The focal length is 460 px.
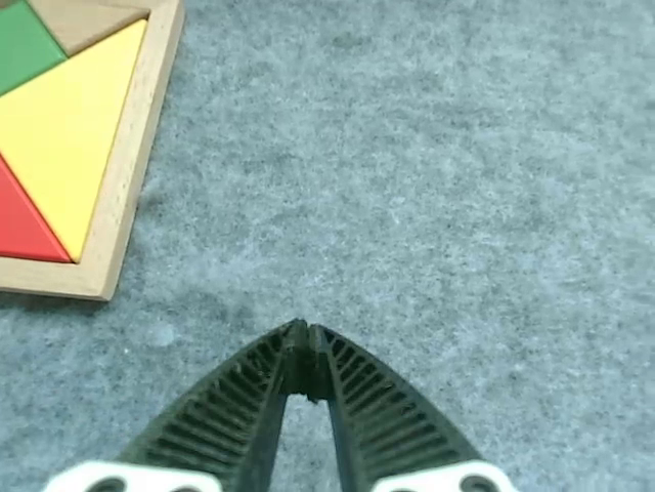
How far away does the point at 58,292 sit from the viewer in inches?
5.65

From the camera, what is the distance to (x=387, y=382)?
10.0 centimetres

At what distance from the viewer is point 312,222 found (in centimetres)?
16.3

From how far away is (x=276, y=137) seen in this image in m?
0.172

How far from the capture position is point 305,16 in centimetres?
19.0

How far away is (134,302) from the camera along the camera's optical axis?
0.152 meters

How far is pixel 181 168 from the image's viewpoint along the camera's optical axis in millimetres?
167

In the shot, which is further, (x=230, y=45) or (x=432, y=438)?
(x=230, y=45)

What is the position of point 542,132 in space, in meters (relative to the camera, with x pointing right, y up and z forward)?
(0.078, 0.044, 0.178)

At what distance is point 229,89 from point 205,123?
17 millimetres

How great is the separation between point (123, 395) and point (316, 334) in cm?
6.8

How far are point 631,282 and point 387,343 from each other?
0.088 metres

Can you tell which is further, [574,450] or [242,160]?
[242,160]

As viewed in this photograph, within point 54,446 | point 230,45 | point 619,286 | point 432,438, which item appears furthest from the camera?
point 230,45

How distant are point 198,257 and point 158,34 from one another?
87 millimetres

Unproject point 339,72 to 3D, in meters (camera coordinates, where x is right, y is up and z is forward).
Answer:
(0.000, 0.069, 0.182)

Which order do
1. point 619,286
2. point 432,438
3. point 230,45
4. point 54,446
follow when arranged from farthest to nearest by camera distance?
point 230,45
point 619,286
point 54,446
point 432,438

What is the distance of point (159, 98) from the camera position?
0.171m

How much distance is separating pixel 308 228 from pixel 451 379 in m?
0.069

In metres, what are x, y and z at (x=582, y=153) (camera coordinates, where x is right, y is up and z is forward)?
(0.092, 0.035, 0.176)

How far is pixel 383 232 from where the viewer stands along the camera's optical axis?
0.534 ft

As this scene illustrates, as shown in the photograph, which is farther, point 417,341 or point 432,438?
point 417,341

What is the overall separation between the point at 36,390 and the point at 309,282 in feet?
0.296
